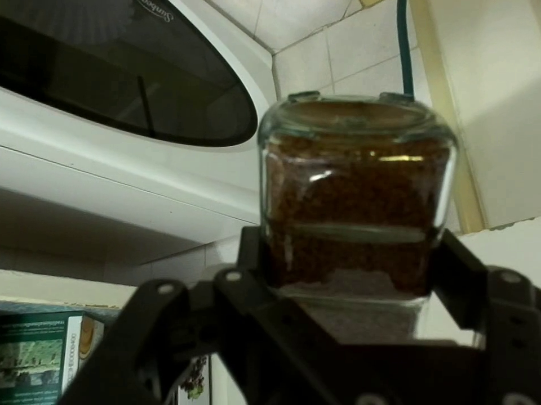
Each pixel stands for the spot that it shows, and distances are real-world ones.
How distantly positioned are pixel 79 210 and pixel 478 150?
0.405m

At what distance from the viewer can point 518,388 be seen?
0.238ft

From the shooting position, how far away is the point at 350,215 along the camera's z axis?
12.5 cm

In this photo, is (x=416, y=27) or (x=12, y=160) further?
(x=416, y=27)

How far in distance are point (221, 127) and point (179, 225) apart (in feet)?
0.394

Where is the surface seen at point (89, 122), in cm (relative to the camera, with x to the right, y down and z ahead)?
(-13.7, -6.1, 31.1)

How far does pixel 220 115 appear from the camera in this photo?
45.9 centimetres

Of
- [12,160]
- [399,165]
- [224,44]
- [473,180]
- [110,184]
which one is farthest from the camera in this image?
[224,44]

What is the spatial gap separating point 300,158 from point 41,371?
1.102 ft

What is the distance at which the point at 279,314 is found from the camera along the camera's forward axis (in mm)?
96

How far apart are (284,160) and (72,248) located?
0.511 meters

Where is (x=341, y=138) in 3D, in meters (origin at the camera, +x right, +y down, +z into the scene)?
(0.021, -0.019, 0.120)

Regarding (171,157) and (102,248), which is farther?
(102,248)

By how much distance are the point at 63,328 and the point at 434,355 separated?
1.166 ft

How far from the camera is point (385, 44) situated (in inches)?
19.82

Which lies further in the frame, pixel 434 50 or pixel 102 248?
pixel 102 248

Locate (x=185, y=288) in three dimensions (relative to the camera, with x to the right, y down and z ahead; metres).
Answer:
(-0.024, 0.024, 0.114)

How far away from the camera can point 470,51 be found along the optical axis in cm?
43.9

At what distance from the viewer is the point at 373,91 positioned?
1.650 ft

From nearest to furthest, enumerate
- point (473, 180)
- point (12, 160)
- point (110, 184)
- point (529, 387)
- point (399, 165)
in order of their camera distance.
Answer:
point (529, 387)
point (399, 165)
point (12, 160)
point (110, 184)
point (473, 180)

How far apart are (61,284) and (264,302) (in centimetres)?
28.7

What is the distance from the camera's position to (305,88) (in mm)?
564

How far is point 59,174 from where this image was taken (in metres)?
0.329
